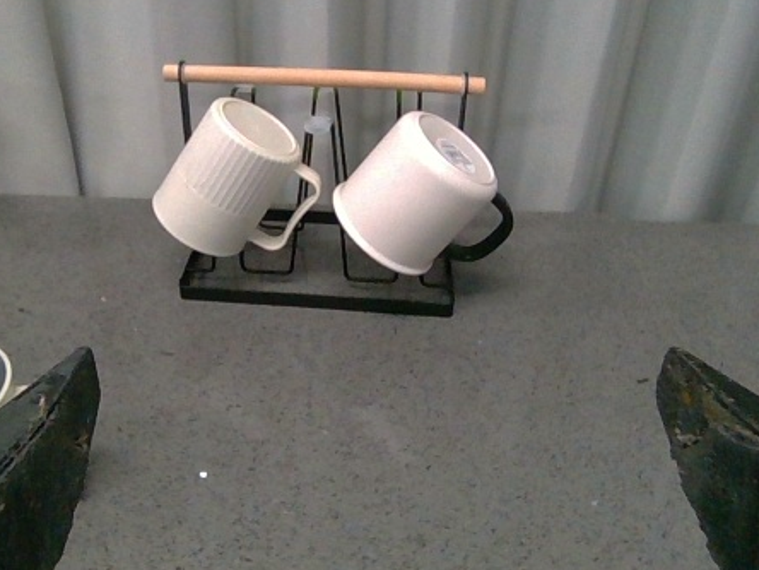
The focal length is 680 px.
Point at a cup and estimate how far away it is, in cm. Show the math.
Pixel: (223, 185)
Edges: (200, 252), (282, 123)
Apparent span = √((282 − 200)² + (252 − 123)²) = 153 px
Physical span ≈ 11.7 cm
Depth = focal length × physical span ÷ apparent span = 680 × 11.7 ÷ 153 = 52.0 cm
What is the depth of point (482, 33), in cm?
63.9
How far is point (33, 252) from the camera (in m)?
0.631
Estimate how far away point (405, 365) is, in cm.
50.2
